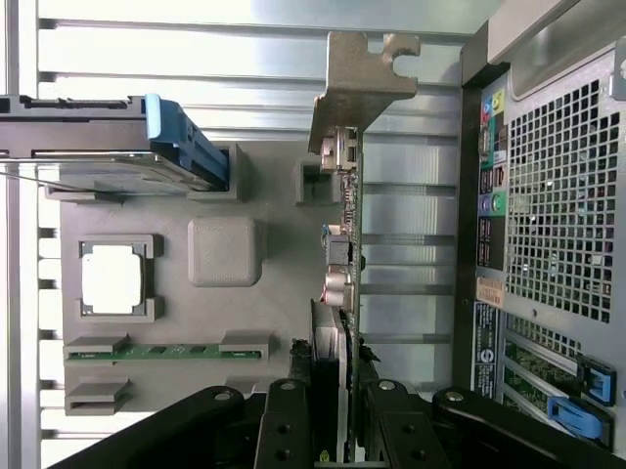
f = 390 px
- Measure the width of the gray block near (222,243) from the image. Use inches.
- 1.2 inches.
